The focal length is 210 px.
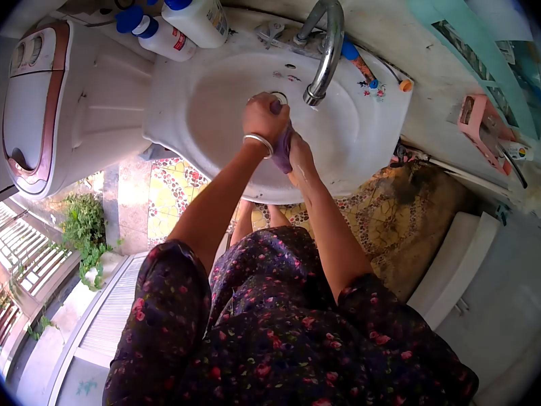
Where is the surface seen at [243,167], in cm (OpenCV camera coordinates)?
(-4.6, -6.1, 35.0)

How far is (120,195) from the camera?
1.19 metres

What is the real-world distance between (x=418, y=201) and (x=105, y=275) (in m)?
2.60

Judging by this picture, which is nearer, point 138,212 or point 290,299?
point 290,299

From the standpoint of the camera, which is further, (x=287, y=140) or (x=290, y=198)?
(x=290, y=198)

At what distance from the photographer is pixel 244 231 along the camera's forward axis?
1.01 metres

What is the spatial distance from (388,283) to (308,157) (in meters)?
2.02

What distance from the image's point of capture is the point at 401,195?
142.3 cm

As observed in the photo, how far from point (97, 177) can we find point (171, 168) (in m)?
0.83

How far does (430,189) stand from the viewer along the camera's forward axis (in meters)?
1.41

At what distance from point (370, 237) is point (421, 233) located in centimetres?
62.3

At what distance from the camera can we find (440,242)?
1625 millimetres

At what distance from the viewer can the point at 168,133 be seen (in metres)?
0.41

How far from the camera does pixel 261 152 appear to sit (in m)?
0.38

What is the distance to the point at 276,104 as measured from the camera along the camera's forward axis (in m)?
0.37

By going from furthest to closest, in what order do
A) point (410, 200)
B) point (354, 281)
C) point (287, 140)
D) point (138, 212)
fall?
1. point (410, 200)
2. point (138, 212)
3. point (287, 140)
4. point (354, 281)

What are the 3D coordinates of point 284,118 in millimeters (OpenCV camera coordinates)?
(28, -164, 381)

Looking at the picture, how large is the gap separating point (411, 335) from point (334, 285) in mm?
195

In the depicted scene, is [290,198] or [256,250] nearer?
[290,198]

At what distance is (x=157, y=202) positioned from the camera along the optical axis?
1.24m

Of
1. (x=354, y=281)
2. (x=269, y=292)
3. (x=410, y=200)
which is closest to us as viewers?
(x=354, y=281)

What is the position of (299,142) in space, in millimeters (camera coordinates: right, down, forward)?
(58, -122, 404)

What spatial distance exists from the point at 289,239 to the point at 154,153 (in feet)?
1.95
